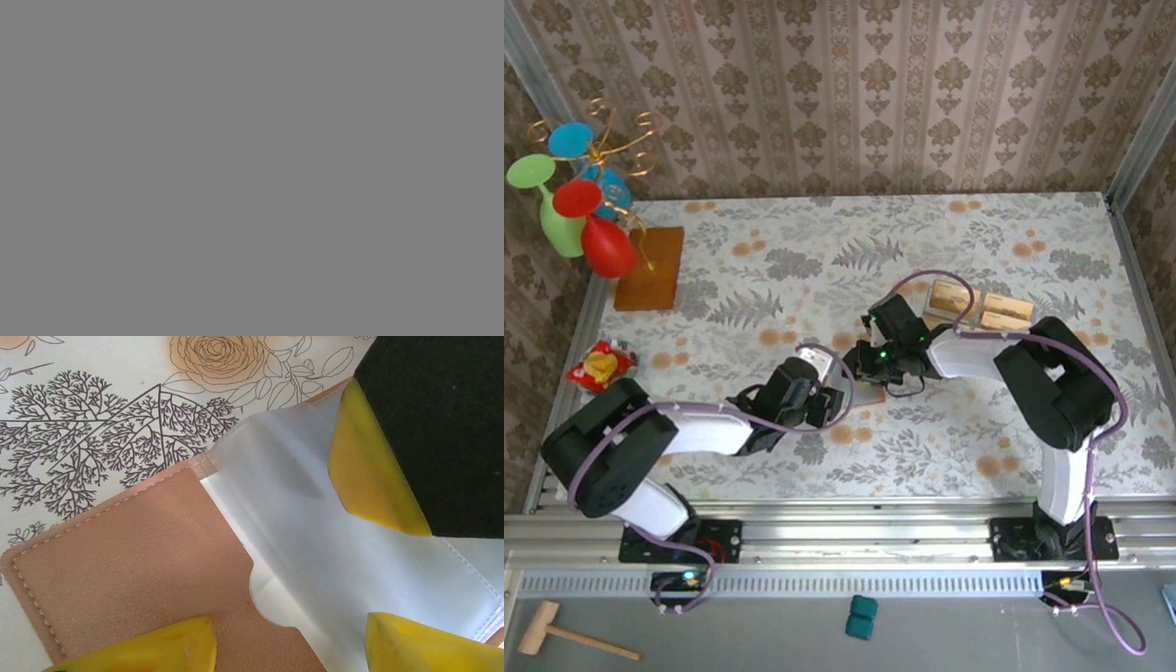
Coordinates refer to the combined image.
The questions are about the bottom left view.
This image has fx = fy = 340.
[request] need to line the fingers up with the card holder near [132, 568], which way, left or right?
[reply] left
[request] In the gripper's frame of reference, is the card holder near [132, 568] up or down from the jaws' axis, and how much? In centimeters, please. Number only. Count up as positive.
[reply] 1.2
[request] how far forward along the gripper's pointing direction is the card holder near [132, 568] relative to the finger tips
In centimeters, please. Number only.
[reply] 1.1
